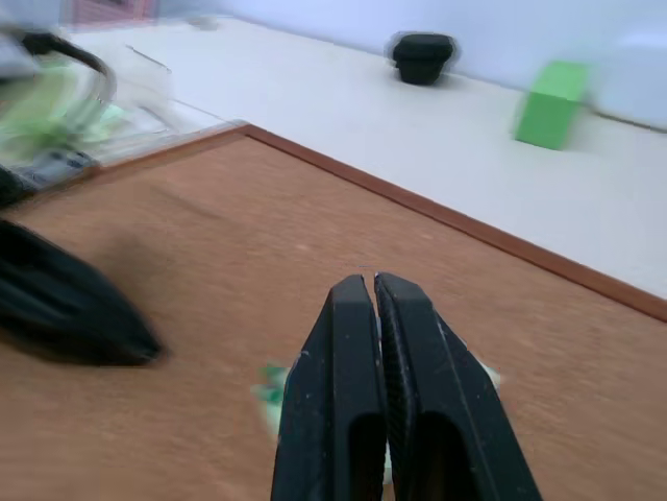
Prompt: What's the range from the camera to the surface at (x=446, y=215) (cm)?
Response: About 26.2 centimetres

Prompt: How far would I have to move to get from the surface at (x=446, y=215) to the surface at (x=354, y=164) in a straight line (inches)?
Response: About 4.0 inches

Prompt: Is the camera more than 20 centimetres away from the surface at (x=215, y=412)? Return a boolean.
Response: False

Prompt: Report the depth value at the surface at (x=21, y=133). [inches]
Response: About 11.3 inches

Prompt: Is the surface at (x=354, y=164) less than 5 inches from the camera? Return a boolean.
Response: False

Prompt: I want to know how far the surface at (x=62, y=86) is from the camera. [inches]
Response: About 11.1 inches

